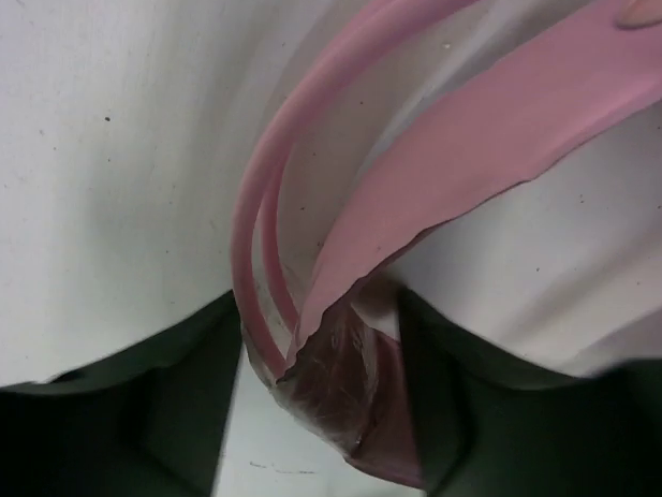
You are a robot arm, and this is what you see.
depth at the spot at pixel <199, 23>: 3.6 inches
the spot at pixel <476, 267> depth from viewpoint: 5.7 inches
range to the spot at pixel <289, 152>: 4.4 inches
